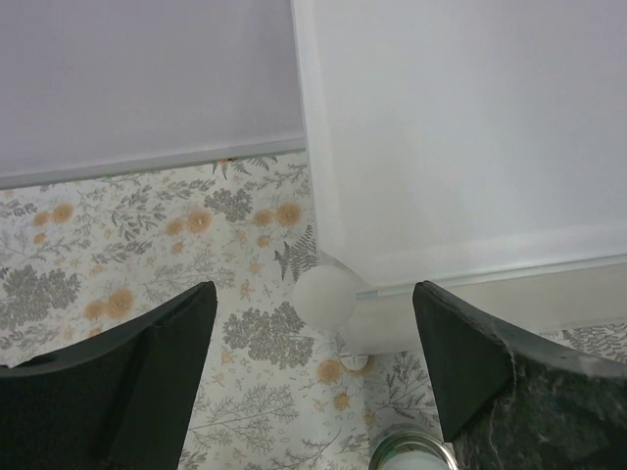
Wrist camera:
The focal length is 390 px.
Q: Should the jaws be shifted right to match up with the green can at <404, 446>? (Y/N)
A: Y
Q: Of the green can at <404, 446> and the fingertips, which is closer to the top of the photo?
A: the fingertips
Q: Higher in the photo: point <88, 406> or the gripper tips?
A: the gripper tips
